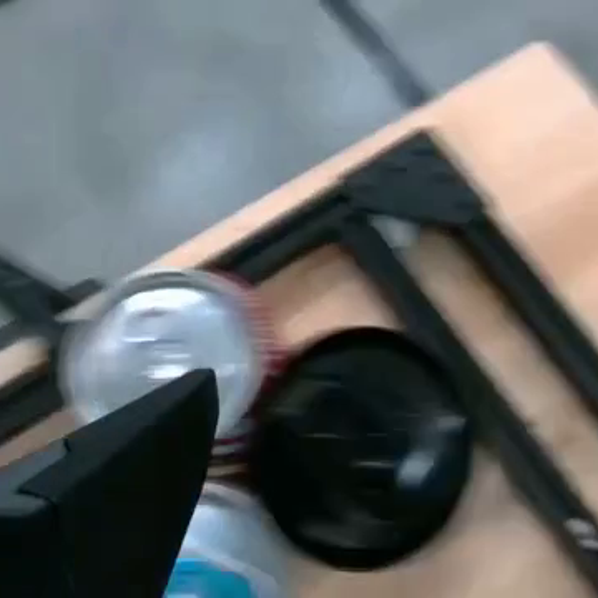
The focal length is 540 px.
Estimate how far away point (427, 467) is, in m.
0.121
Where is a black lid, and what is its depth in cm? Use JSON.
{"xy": [361, 447], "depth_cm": 12.2}
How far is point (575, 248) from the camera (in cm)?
30.1
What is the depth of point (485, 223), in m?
0.289
